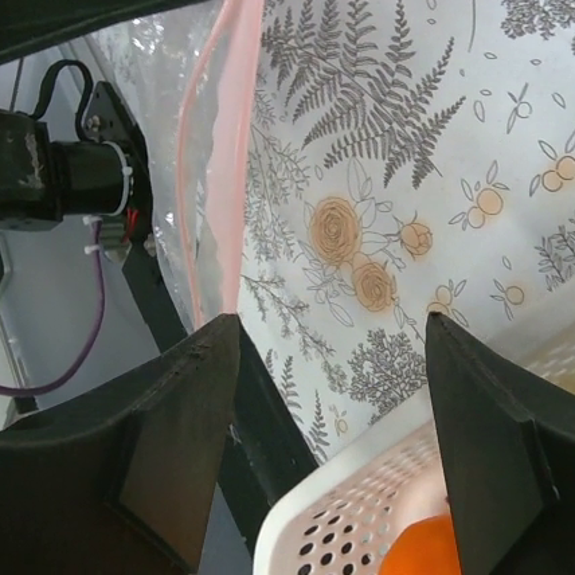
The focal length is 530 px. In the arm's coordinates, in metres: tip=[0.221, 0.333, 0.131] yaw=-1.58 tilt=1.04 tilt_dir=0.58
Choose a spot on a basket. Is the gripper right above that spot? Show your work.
Basket: at (333, 527)
Going straight down, the gripper lands at: (515, 287)
Error right in the image: about -0.064 m
Error up in the image: about -0.116 m
Image right, in the arm's axes = (cos(yaw), sin(yaw)) = (cos(-1.58), sin(-1.58)) = (-0.009, -1.000)
Image up, in the arm's axes = (-sin(yaw), cos(yaw)) = (1.000, -0.009)
Move = error right * image right + error up * image up = -0.064 * (-0.009, -1.000) + (-0.116) * (1.000, -0.009) = (-0.115, 0.065) m
New position = tip + move = (0.221, 0.333) + (-0.115, 0.065) = (0.106, 0.398) m
Distance to move = sqrt((-0.115)^2 + 0.065^2) = 0.132 m
Lined up (within 0.02 m)? 0.132 >= 0.02, so no
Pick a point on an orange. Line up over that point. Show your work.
Orange: at (423, 548)
Going straight down, the gripper lands at: (515, 287)
Error right in the image: about -0.012 m
Error up in the image: about -0.102 m
Image right, in the arm's axes = (cos(yaw), sin(yaw)) = (cos(-1.58), sin(-1.58)) = (-0.009, -1.000)
Image up, in the arm's axes = (-sin(yaw), cos(yaw)) = (1.000, -0.009)
Move = error right * image right + error up * image up = -0.012 * (-0.009, -1.000) + (-0.102) * (1.000, -0.009) = (-0.102, 0.013) m
New position = tip + move = (0.221, 0.333) + (-0.102, 0.013) = (0.119, 0.346) m
Distance to move = sqrt((-0.102)^2 + 0.013^2) = 0.103 m
Lined up before moving (within 0.02 m)? 0.103 >= 0.02, so no
